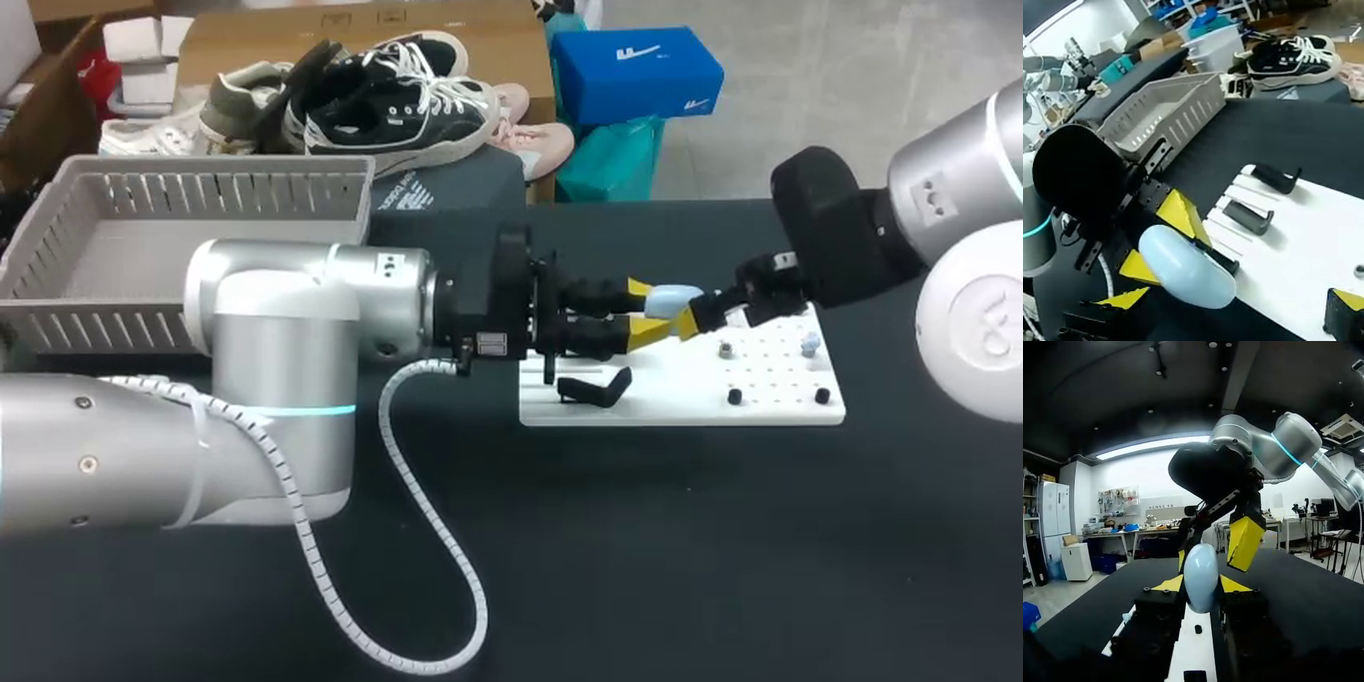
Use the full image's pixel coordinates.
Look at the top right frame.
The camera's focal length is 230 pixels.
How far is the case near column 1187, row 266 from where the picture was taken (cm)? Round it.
9cm.

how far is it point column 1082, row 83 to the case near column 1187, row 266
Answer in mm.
1548mm.

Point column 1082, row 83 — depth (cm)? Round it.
132cm.

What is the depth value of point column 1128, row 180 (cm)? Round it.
19cm.

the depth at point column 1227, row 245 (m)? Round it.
0.26m.

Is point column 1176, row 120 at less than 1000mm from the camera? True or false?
True.

